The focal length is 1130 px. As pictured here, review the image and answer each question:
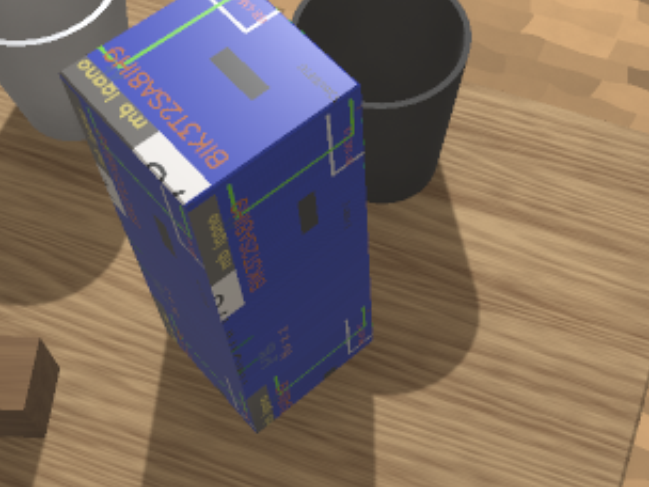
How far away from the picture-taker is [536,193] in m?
0.57

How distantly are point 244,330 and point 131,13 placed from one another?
278 millimetres

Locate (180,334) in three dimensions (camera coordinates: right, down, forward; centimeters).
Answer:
(-6.4, 4.1, 51.4)

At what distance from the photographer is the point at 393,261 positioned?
55.6 centimetres

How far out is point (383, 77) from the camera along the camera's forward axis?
0.58m

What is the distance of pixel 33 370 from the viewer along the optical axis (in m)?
0.50

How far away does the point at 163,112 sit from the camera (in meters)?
0.36

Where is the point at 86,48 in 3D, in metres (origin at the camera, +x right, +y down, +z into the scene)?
(-0.109, -0.090, 0.534)

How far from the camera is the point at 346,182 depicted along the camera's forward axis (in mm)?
405

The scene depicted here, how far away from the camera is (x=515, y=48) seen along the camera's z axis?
143.0cm

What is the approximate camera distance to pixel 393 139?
51.0 cm

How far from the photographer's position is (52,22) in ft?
1.99

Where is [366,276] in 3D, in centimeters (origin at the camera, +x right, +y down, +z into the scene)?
(1.8, 1.4, 47.6)
